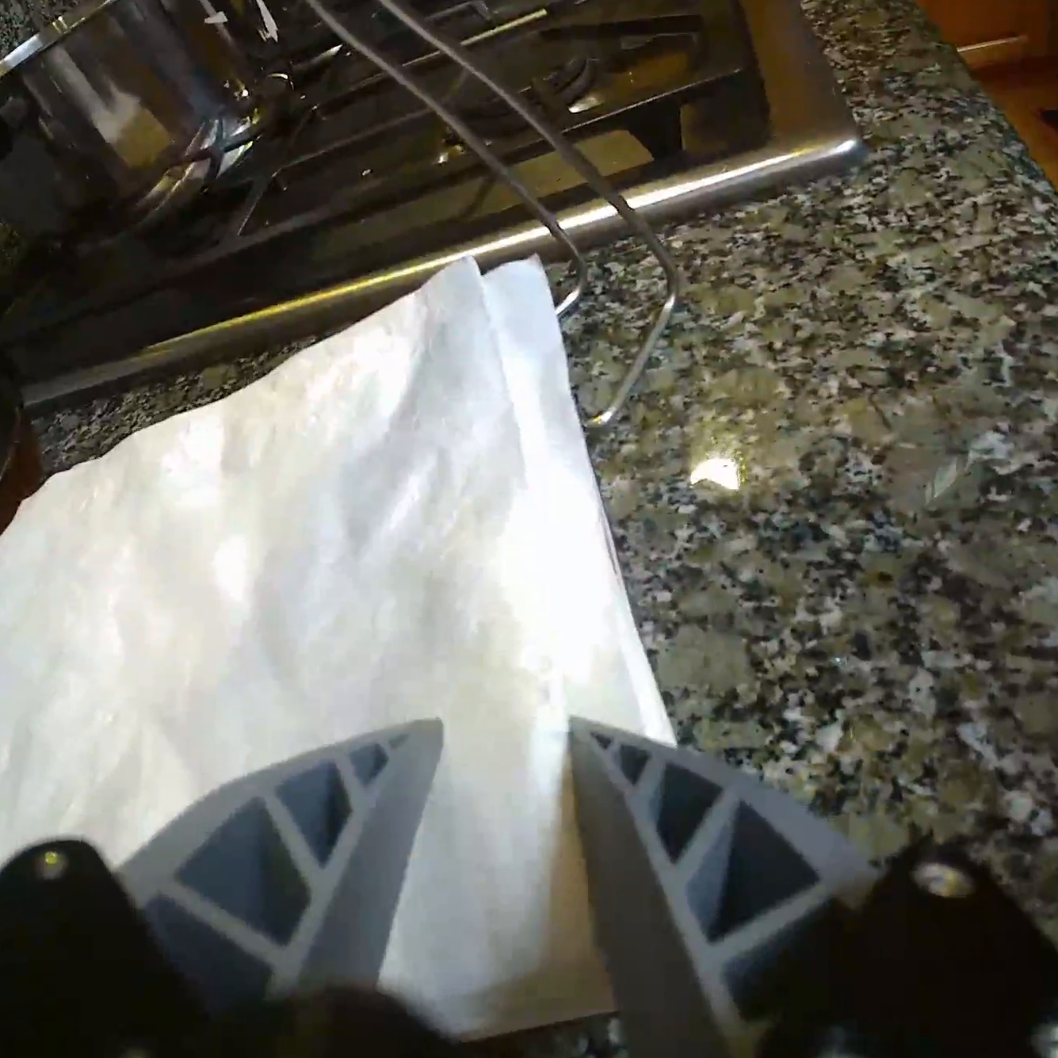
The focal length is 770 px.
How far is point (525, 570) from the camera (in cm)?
14.1
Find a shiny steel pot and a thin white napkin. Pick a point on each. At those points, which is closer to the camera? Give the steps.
Shiny steel pot: pixel (150, 87), depth ≈ 35.1 cm
Thin white napkin: pixel (368, 540), depth ≈ 16.3 cm
Depths: 16.3 < 35.1
Closer to the camera: thin white napkin
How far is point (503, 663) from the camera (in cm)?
13.3
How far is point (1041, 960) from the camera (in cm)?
6.1
